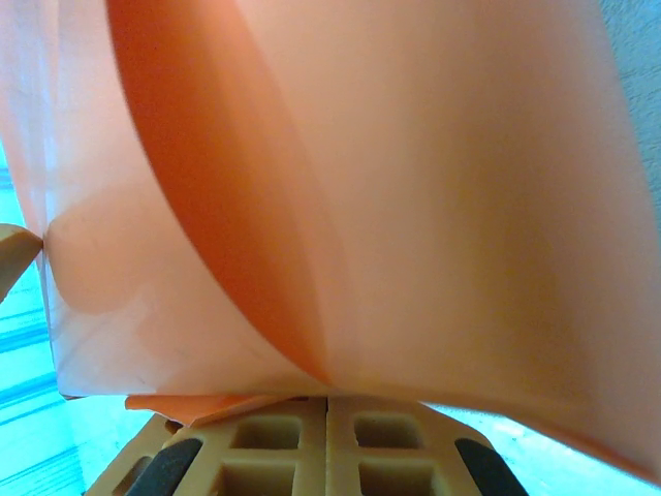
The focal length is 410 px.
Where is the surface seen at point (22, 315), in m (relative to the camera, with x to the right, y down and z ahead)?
(-0.427, 0.098, 0.563)

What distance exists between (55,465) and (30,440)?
2.09 inches

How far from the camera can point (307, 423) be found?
70 mm

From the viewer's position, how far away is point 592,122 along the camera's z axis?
7.4 centimetres

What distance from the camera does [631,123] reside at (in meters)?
0.074

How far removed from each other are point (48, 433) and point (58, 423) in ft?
0.055

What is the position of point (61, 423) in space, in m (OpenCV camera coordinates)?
(-0.390, 0.260, 0.589)

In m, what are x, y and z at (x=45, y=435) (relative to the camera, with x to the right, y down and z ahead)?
(-0.404, 0.272, 0.577)

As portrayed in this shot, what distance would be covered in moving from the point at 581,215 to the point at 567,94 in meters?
0.022

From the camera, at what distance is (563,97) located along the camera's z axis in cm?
7.3

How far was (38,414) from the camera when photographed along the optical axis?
57.3 centimetres

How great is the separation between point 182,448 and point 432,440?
3.9 cm

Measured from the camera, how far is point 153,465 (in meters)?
0.057

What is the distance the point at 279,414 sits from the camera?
73 millimetres

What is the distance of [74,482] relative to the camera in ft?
1.961

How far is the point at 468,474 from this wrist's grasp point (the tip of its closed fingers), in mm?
43

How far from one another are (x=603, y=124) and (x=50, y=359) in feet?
2.313

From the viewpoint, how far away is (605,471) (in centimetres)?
8.7

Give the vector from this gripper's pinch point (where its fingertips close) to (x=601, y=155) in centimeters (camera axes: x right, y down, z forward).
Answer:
(4.9, -5.0, -2.0)
